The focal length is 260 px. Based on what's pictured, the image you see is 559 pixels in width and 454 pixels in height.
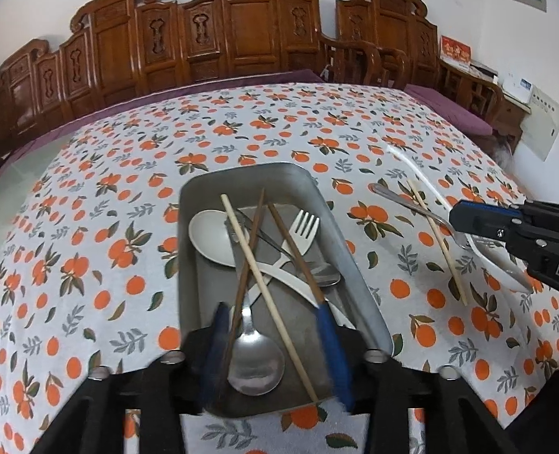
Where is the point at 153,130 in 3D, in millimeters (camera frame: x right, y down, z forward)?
(-249, -198, 443)

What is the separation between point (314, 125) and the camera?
1.419 feet

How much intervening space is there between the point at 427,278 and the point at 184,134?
432mm

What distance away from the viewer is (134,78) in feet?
3.207

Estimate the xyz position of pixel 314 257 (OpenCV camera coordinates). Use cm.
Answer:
(3.2, 2.9, 23.5)

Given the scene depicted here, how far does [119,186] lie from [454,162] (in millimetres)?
562

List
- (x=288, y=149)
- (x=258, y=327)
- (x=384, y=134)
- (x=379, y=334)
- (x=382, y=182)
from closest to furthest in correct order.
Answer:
(x=379, y=334), (x=258, y=327), (x=382, y=182), (x=288, y=149), (x=384, y=134)

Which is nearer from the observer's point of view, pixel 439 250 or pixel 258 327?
pixel 258 327

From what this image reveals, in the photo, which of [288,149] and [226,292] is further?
[288,149]

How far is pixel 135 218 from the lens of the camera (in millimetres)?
272

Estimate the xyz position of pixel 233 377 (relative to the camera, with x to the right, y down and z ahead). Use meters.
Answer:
(-0.032, 0.103, 0.152)

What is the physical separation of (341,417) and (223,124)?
463mm

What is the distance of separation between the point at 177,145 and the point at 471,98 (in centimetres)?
148.7

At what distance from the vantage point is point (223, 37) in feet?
3.206

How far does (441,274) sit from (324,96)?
1.630 ft

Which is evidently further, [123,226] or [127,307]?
[123,226]

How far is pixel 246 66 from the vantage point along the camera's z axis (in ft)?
3.544

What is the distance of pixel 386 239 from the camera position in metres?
0.252

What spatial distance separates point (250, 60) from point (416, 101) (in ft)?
2.748

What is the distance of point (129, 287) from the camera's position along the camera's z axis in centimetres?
21.0

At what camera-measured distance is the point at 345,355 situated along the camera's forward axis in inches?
3.08

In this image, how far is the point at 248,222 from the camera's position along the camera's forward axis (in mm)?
261

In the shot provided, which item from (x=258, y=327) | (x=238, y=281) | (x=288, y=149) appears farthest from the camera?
(x=288, y=149)
